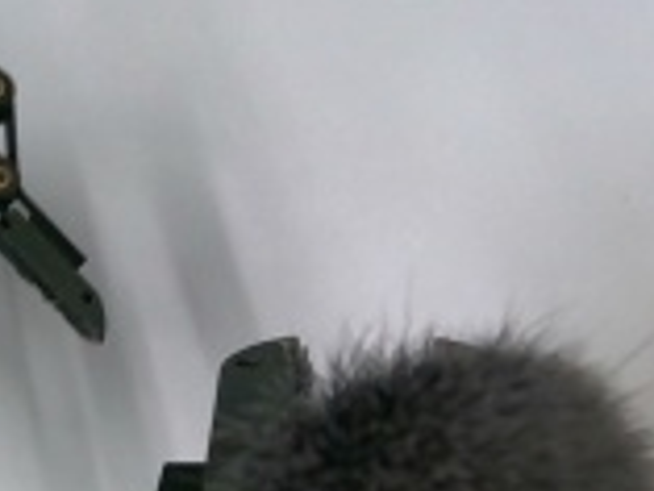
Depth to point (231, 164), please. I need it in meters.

0.345

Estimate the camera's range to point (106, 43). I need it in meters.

0.391

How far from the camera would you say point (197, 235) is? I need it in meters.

0.329

